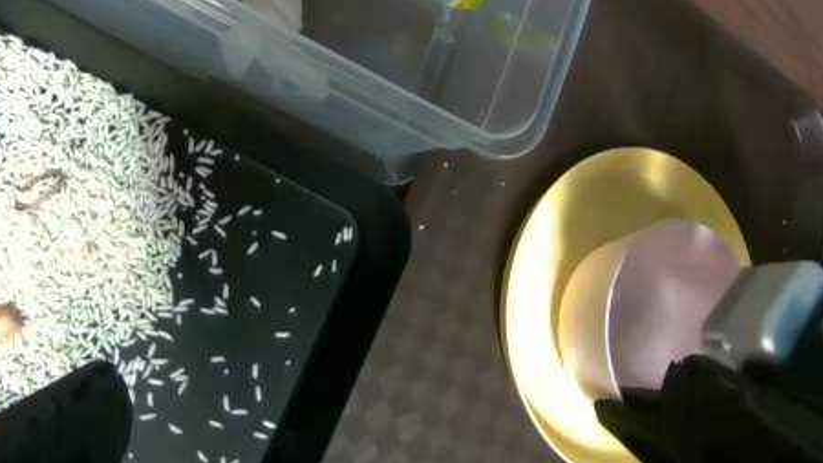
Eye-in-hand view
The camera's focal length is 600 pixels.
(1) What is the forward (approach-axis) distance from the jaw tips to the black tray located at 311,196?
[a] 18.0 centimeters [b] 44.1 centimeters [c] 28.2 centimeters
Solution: [a]
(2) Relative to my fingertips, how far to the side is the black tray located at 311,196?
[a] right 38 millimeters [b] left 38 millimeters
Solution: [b]
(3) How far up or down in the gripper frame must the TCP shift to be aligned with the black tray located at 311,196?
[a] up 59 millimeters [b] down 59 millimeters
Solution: [b]
